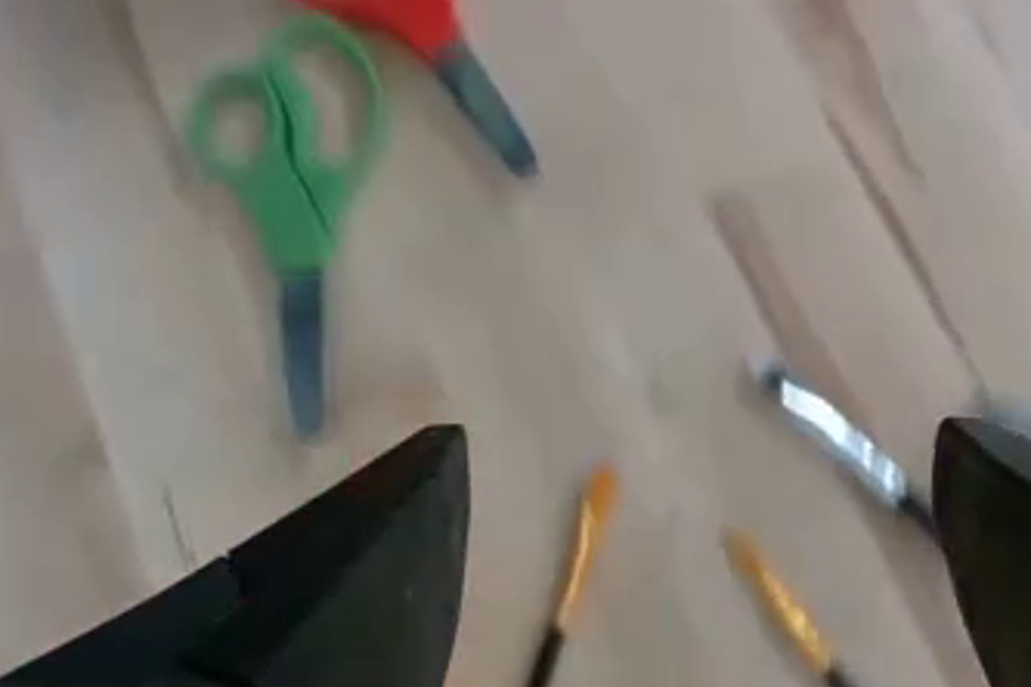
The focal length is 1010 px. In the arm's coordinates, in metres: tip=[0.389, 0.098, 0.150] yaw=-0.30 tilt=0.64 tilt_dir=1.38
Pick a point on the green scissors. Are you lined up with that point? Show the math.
Green scissors: at (295, 187)
Going straight down, the gripper lands at: (722, 540)
Offset right in the image ≈ -0.118 m
Offset up in the image ≈ 0.097 m
Image right, in the arm's axes = (cos(yaw), sin(yaw)) = (cos(-0.30), sin(-0.30)) = (0.955, -0.296)
Image up, in the arm's axes = (-sin(yaw), cos(yaw)) = (0.296, 0.955)
Move = offset right × image right + offset up × image up = -0.118 × (0.955, -0.296) + 0.097 × (0.296, 0.955) = (-0.084, 0.128) m
Goal = tip + move = (0.389, 0.098) + (-0.084, 0.128) = (0.305, 0.226) m
Length of the move = √((-0.084)² + 0.128²) = 0.153 m
Lined up (within 0.02 m)? 0.153 ≥ 0.02, so no
